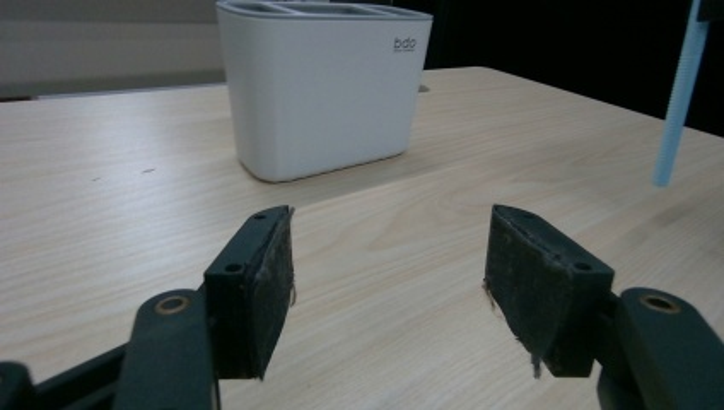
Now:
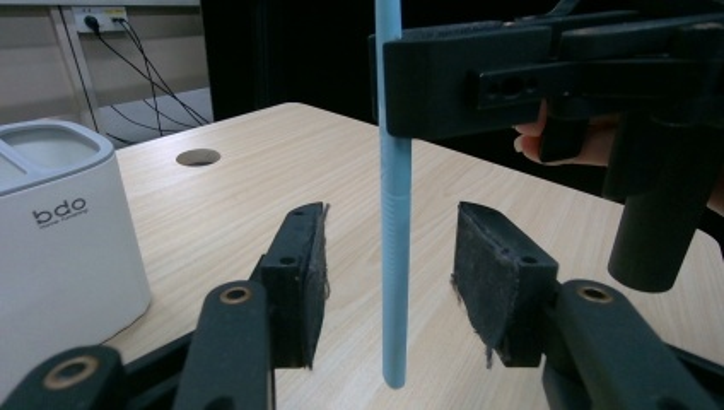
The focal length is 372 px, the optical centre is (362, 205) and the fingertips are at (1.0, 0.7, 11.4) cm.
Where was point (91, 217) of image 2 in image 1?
[411, 56]
